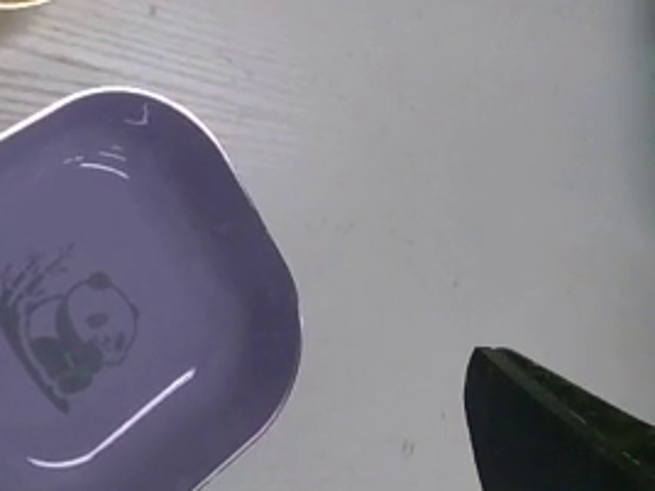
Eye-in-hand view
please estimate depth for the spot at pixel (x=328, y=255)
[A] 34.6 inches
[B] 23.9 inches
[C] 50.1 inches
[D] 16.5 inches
D

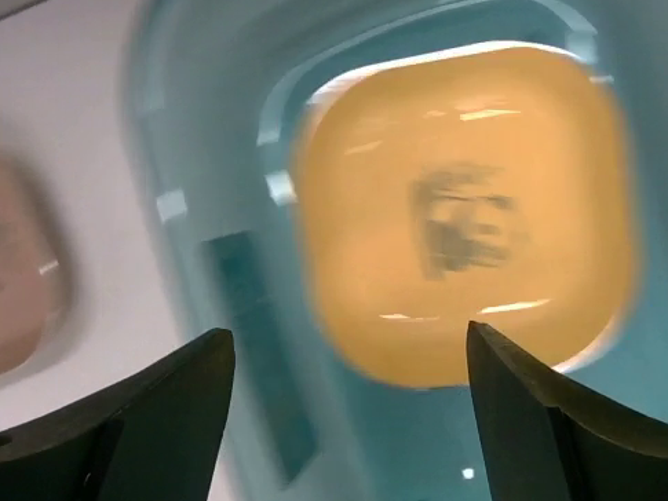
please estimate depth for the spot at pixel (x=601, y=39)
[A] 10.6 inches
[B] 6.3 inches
A

